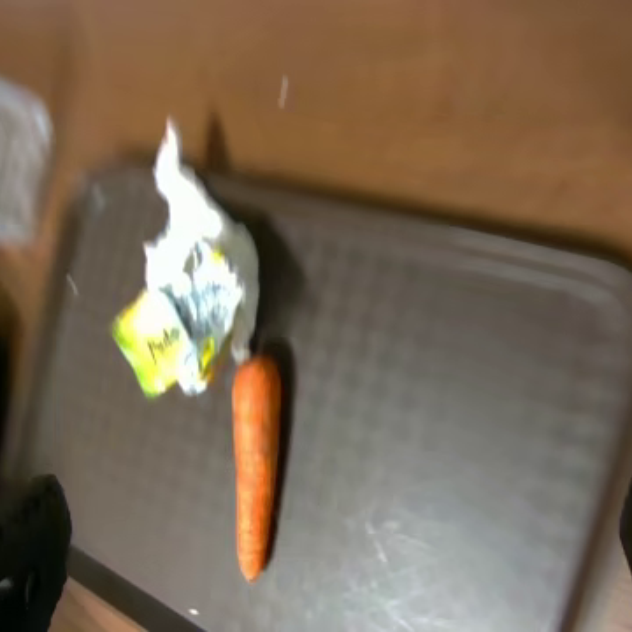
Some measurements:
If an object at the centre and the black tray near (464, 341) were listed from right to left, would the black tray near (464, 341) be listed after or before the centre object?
Before.

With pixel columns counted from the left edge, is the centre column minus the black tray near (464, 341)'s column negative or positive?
Negative.

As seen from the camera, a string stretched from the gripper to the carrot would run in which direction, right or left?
Left.

